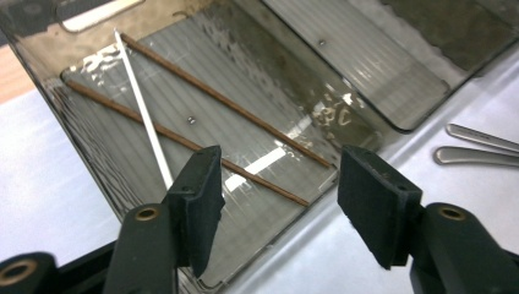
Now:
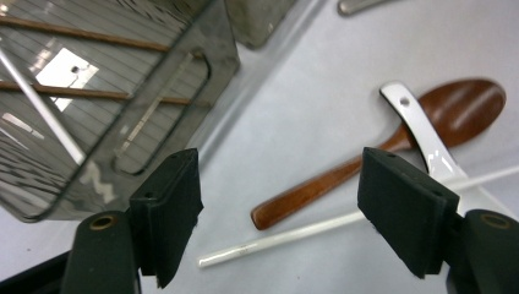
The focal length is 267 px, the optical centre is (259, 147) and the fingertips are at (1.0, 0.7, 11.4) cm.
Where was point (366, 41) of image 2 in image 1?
[452, 194]
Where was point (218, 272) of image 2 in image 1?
out of view
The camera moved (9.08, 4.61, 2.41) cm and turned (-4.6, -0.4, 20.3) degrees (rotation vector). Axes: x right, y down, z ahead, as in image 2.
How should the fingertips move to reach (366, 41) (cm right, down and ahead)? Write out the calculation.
In image 1: (452, 194)
Lens distortion: small
With the camera's turn undone = (452, 194) rotated by (4.6, 0.4, -20.3) degrees = (455, 103)
Parallax in x = 455 - 366 = 89 px
Pixels from centre = 455 - 259 = 196 px
Depth = (focal length * move right - pixels from centre * move ahead) / parallax = (267 * 9.08 - 196 * 2.41) / 89 = (2424.36 - 472.36) / 89 = 1952 / 89 = 21.9 cm
Right of the camera ≈ 8.9 cm
Down from the camera ≈ -8.8 cm
From the fingertips = (right, down, depth) - fingertips = (8.9, -8.8, 21.9) - (1.0, 0.7, 11.4) = (7.9, -9.5, 10.5) cm
Is that point where the fingertips would close? no
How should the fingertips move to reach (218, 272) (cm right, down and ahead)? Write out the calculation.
In image 1: out of view, so can't triangulate
Depth by eye ≈ 17.2 cm
Right of the camera = (x - centre x) * depth / focal length = (218 - 259) * 17.2 / 267 = -2.6 cm
Down from the camera = (y - centre y) * depth / focal length = (272 - 147) * 17.2 / 267 = 8.1 cm
From the fingertips = (right, down, depth) - fingertips = (-2.6, 8.1, 17.2) - (1.0, 0.7, 11.4) = (-3.6, 7.4, 5.8) cm
Is that point where the fingertips would close? no
